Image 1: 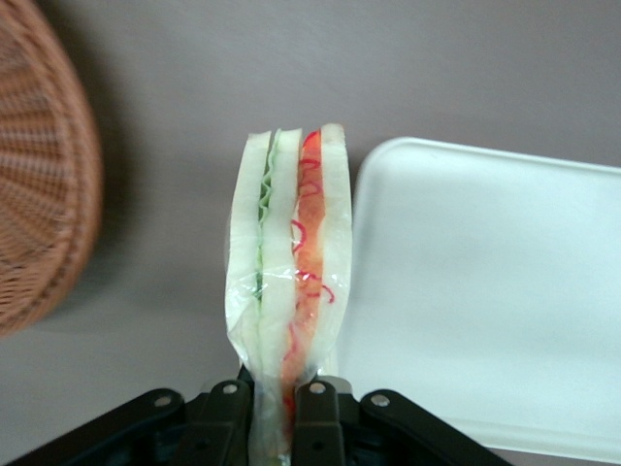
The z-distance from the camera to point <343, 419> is 0.108 m.
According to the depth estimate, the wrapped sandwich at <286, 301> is 0.140 m from the camera.
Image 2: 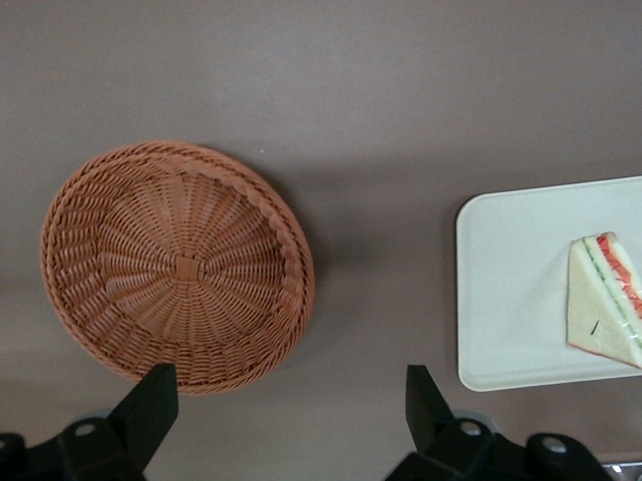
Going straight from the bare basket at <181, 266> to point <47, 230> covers 0.136 m.
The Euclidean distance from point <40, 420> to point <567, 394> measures 0.730 m.
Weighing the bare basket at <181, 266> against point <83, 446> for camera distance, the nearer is point <83, 446>.
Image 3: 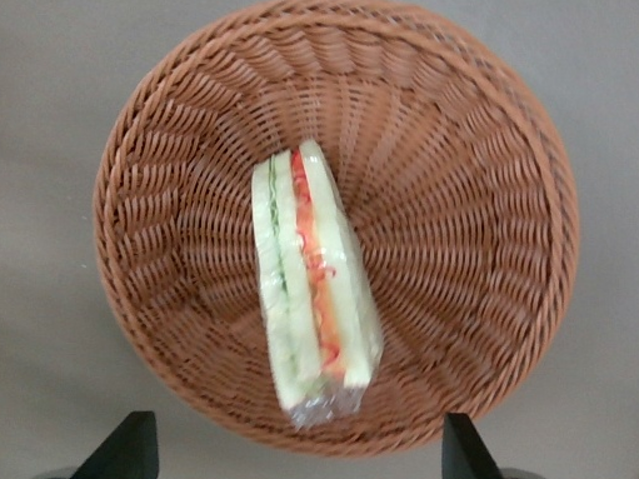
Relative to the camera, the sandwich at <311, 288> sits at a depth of 0.254 m.
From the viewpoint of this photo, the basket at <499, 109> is 0.257 m away.
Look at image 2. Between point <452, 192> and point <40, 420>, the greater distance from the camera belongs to point <40, 420>.
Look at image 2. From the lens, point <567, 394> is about 0.527 m away.
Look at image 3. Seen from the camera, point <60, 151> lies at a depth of 0.349 m.
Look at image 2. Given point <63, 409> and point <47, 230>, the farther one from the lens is point <63, 409>.
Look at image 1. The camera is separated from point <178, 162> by 0.282 m.
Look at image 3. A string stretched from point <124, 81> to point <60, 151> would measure 0.070 m.
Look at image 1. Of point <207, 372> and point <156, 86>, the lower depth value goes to point <156, 86>.
